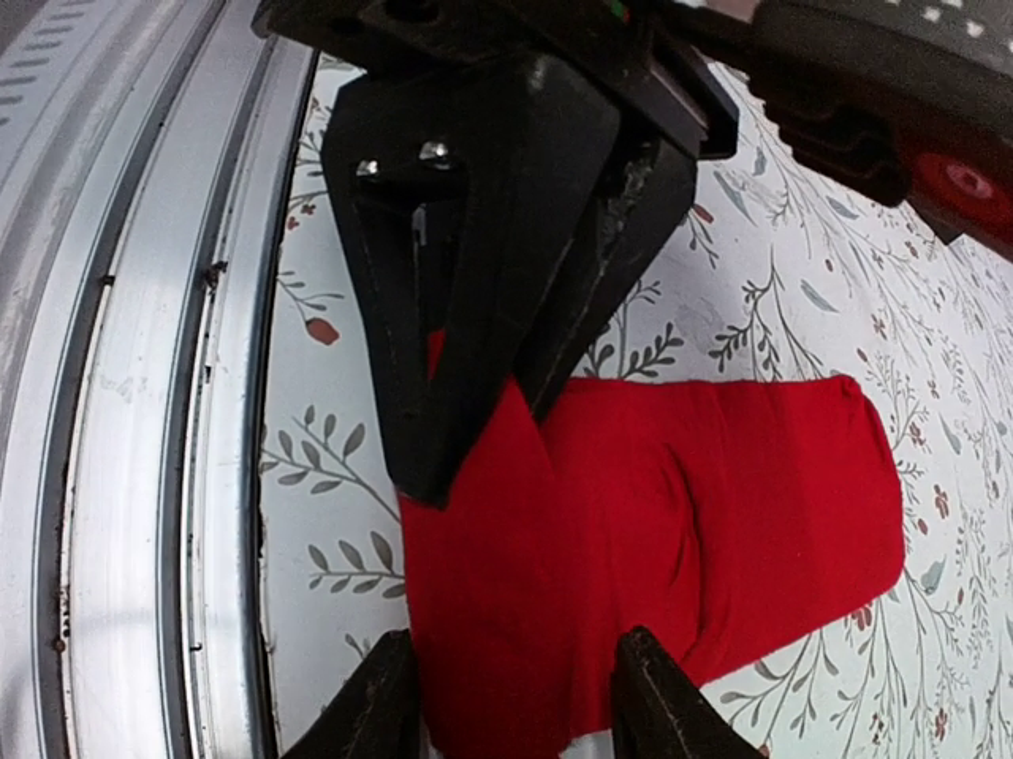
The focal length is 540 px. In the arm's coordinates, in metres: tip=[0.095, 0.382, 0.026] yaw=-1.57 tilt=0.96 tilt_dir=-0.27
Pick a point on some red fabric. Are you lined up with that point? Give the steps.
Red fabric: at (722, 517)
Going straight down, the gripper lands at: (516, 651)
Gap right in the image ≈ 0.066 m
Gap up in the image ≈ 0.031 m
Image right, in the arm's axes = (cos(yaw), sin(yaw)) = (cos(-1.57), sin(-1.57)) = (0.001, -1.000)
Image up, in the arm's axes = (-sin(yaw), cos(yaw)) = (1.000, 0.001)
Move = gap right × image right + gap up × image up = 0.066 × (0.001, -1.000) + 0.031 × (1.000, 0.001) = (0.031, -0.066) m
New position = tip + move = (0.095, 0.382) + (0.031, -0.066) = (0.126, 0.316) m
Length of the move = √(0.031² + (-0.066)²) = 0.073 m
Lined up (within 0.02 m)? 0.073 ≥ 0.02, so no
